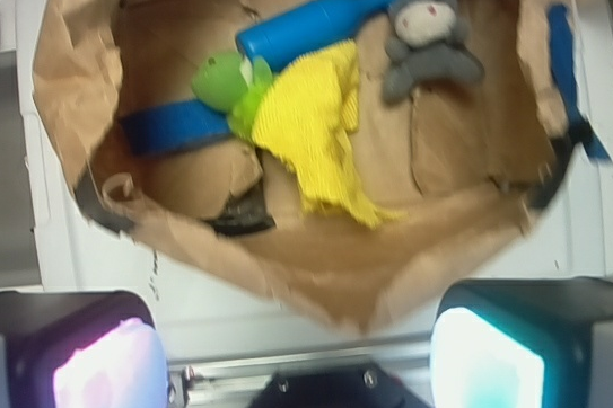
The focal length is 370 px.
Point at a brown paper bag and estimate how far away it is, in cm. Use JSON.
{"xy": [125, 37], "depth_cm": 25.5}
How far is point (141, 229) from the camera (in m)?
0.137
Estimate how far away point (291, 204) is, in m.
0.254
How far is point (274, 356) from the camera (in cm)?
26.1
